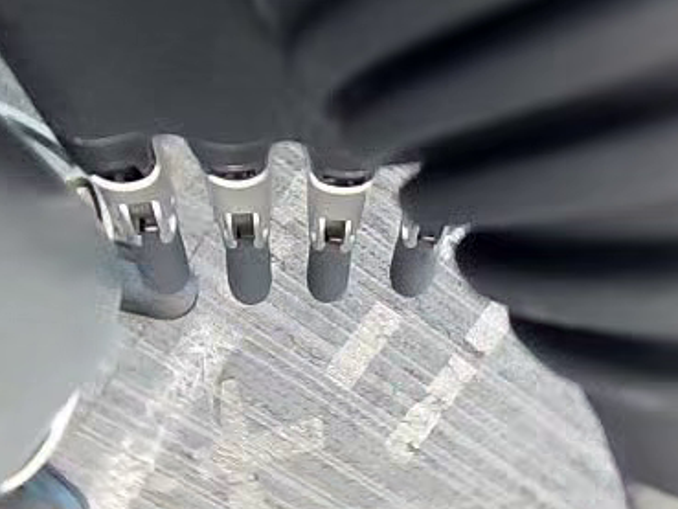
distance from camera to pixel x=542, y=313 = 2.8 inches.
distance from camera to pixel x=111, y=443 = 22.2 inches.
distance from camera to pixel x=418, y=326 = 24.0 inches.
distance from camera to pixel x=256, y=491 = 23.5 inches.
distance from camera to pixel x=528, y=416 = 25.4 inches.
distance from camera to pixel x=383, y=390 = 24.1 inches.
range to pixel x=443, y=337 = 24.3 inches.
